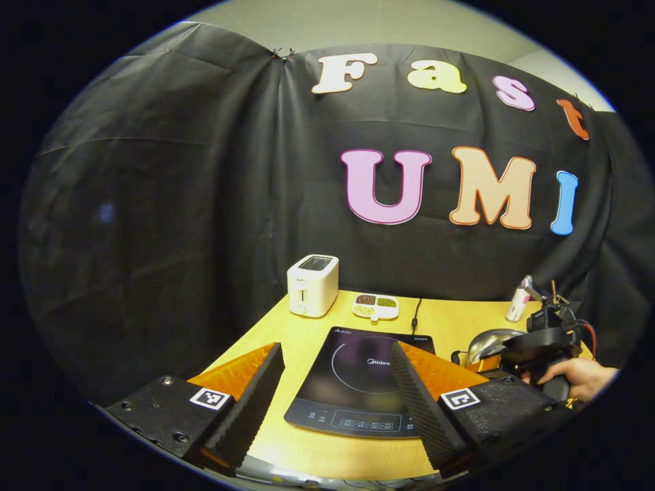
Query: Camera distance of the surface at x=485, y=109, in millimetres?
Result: 507 millimetres.
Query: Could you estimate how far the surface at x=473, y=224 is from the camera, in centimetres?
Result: The camera is 64.9 centimetres from the surface at x=473, y=224.
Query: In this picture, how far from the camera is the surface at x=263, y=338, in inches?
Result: 20.2 inches from the camera.
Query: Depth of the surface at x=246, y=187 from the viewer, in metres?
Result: 0.799 metres, roughly.
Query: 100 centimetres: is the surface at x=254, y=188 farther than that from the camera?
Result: no
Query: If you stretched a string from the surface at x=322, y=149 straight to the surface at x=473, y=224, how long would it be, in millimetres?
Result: approx 655 millimetres
